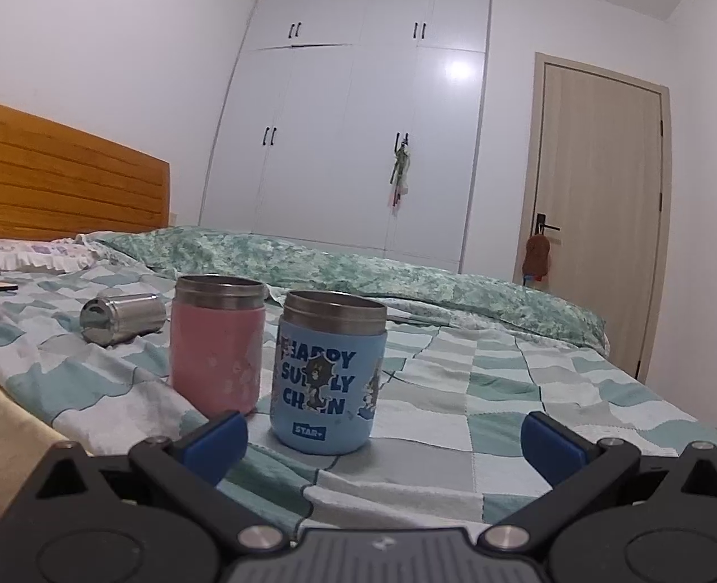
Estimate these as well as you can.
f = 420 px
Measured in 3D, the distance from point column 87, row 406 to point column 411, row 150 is 2.326 m.
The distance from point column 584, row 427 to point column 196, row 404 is 0.366 m.
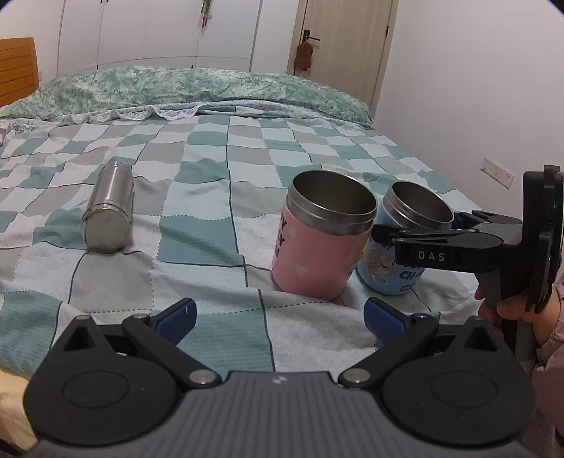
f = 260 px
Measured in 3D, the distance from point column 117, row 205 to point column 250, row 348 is 0.213 m.
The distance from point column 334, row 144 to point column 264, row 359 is 0.702 m.
